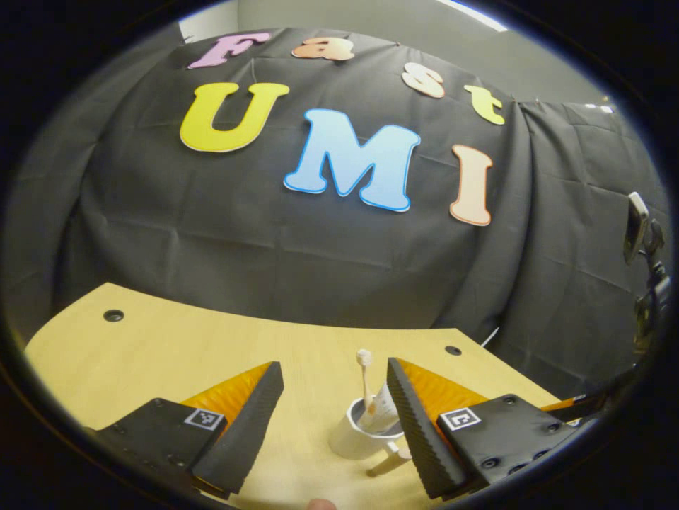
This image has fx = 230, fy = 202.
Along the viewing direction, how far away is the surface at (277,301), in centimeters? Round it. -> 64 centimeters from the camera.
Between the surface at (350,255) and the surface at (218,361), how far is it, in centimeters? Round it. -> Close to 49 centimeters.
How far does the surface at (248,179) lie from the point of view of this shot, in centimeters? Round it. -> Depth: 61 centimeters.
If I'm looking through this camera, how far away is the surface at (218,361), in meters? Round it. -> The camera is 0.34 meters from the surface at (218,361).
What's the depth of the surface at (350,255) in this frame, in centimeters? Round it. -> Looks like 68 centimeters.
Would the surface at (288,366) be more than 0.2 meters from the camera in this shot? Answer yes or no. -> yes
